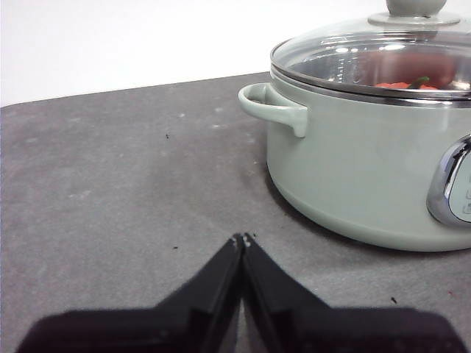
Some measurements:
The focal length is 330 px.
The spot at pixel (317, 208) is 0.037 m above the table.
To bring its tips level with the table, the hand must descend 0.119 m.
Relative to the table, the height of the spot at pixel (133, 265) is 0.000 m.
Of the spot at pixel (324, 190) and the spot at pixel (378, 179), the spot at pixel (378, 179) is higher.
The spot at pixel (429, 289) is 0.000 m above the table.
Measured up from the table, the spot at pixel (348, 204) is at 0.052 m.
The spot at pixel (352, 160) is 0.090 m above the table.
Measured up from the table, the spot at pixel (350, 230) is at 0.027 m.
